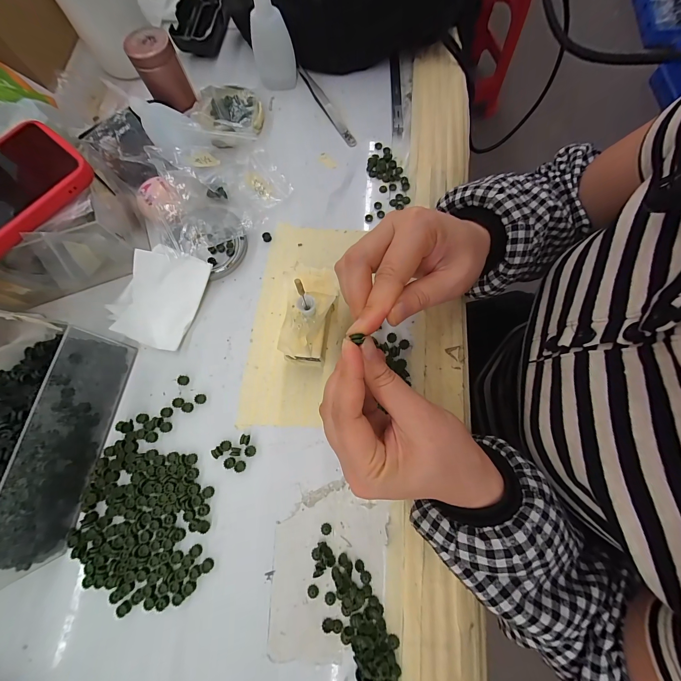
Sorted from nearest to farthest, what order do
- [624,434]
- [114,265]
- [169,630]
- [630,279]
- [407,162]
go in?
[624,434] < [630,279] < [169,630] < [114,265] < [407,162]

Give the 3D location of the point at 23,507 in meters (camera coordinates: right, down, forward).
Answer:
(-0.214, 0.112, 0.196)

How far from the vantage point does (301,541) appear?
0.230 meters

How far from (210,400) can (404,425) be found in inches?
6.97

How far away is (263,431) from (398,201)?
0.261 m

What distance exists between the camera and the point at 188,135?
0.938 ft

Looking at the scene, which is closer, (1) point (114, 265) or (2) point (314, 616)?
(2) point (314, 616)

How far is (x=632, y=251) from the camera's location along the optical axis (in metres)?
0.196

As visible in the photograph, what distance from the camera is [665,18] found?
52.64 inches

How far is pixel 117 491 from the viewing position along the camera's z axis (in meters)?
0.238

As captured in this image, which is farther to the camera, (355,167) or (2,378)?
(355,167)

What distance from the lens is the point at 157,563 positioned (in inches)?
8.81

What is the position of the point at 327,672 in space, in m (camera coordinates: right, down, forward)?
(-0.009, 0.237, 0.208)

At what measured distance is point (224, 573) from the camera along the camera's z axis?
22.5cm

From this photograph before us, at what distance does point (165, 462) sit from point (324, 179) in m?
0.309

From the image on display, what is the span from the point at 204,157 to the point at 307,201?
10.9 centimetres

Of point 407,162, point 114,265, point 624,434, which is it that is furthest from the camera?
point 407,162

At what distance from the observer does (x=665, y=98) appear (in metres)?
1.320

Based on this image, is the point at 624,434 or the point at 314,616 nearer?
the point at 624,434

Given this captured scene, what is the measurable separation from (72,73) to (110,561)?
53.3cm

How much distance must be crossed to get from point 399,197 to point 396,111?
0.107m

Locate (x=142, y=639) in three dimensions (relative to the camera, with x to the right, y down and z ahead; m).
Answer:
(-0.144, 0.217, 0.211)

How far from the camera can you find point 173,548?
227 millimetres
